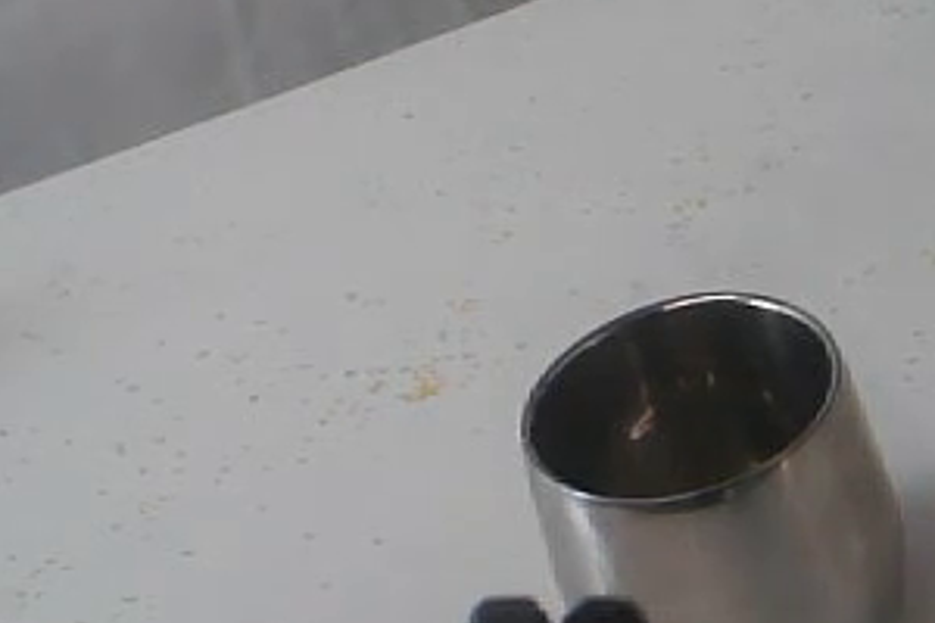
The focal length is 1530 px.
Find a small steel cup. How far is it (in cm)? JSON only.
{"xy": [718, 506], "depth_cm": 28.7}
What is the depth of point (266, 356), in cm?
52.5
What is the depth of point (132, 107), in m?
0.81
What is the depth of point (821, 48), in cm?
59.2
